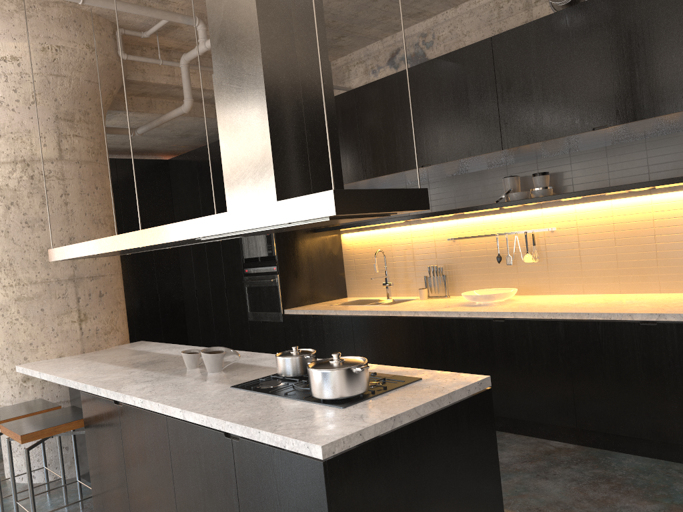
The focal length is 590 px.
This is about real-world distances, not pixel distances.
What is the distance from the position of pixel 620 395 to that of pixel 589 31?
7.91ft

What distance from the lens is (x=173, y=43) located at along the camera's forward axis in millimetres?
5590

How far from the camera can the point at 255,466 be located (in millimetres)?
2210

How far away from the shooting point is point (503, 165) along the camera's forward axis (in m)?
5.52

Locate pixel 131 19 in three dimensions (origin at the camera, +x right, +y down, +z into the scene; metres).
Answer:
(-1.75, -1.98, 4.94)

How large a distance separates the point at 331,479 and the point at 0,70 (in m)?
4.14

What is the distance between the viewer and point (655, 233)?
4.64 meters

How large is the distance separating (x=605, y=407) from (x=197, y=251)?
5349 millimetres

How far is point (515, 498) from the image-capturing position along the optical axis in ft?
11.4

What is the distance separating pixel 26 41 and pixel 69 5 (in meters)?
0.46

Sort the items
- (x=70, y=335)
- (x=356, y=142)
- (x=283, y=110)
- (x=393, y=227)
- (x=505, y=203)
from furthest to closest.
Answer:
(x=393, y=227), (x=356, y=142), (x=505, y=203), (x=70, y=335), (x=283, y=110)

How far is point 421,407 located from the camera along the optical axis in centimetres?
228

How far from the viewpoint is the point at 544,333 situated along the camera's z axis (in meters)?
4.30

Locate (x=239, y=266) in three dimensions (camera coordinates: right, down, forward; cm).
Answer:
(-123, 12, 708)

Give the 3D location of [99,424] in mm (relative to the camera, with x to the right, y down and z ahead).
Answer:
(-1364, 947, 3328)

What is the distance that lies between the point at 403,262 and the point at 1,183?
391 cm

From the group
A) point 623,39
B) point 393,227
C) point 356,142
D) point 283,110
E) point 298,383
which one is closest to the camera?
point 283,110

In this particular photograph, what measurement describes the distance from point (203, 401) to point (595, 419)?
279 centimetres

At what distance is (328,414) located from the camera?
2.28m

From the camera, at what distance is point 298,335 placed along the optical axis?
6.38 meters

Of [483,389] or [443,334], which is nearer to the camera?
[483,389]

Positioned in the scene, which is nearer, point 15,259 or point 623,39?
point 623,39
